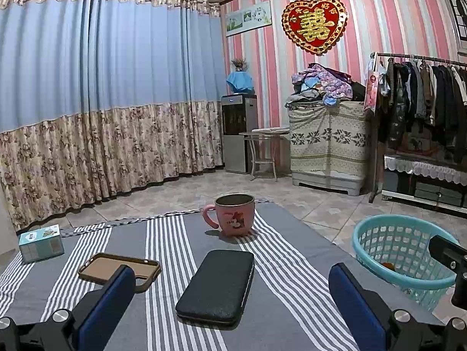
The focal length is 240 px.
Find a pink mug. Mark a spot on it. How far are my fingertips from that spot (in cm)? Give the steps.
Where the fingertips would meet: at (229, 261), depth ≈ 13.1 cm
Pink mug: at (232, 215), depth ≈ 44.0 cm
Forward = object depth − fingertip depth = 44.0 − 13.1 = 30.9 cm
Right of the fingertips ≈ 0.5 cm
Down from the fingertips ≈ -0.6 cm
Total distance = √(forward² + right² + down²) = √(30.9² + 0.5² + (-0.6)²) = 30.9 cm
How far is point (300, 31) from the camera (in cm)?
218.5
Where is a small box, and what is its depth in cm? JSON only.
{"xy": [41, 243], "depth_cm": 37.3}
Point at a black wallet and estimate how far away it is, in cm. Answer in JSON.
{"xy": [217, 288], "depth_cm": 29.7}
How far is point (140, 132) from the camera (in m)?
2.429
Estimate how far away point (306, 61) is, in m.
2.293
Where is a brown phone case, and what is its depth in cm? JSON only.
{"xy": [102, 268], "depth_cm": 36.0}
